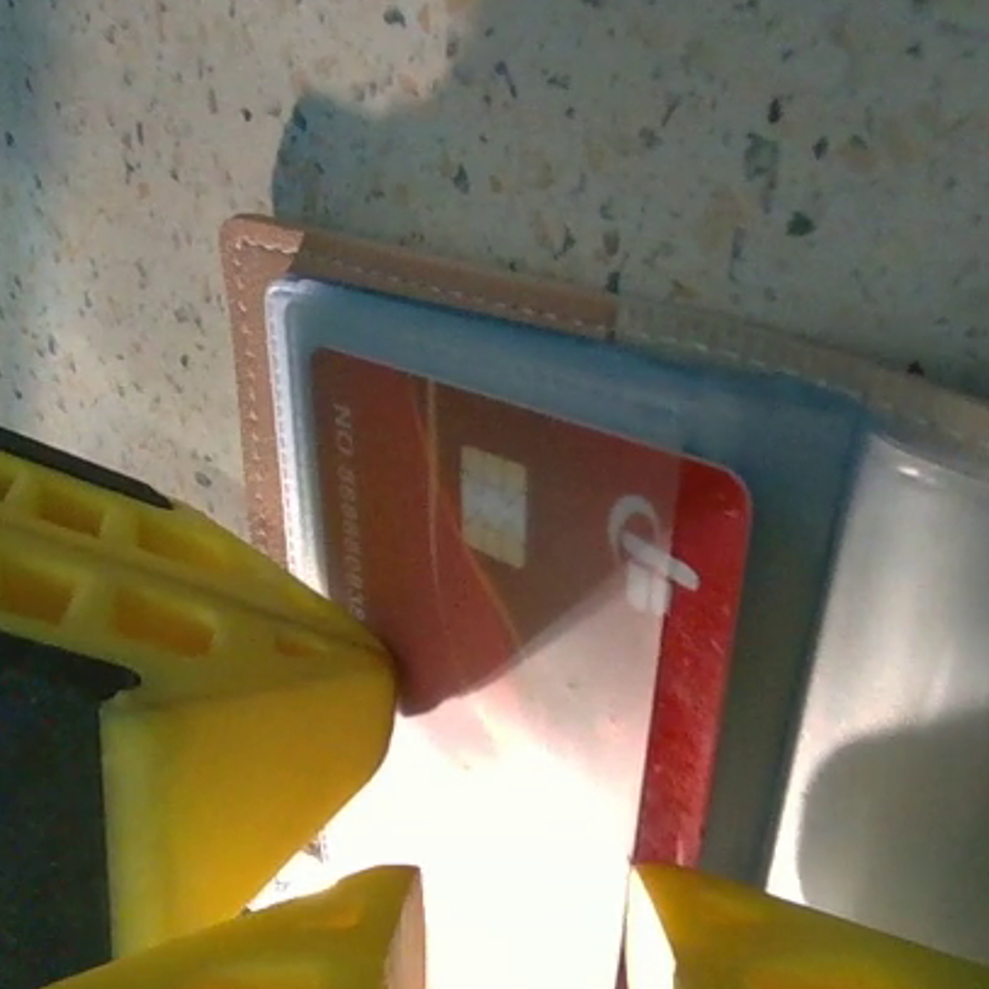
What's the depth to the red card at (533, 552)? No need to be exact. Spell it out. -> nine centimetres
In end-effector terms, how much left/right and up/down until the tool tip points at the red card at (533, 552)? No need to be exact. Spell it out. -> right zero centimetres, up three centimetres
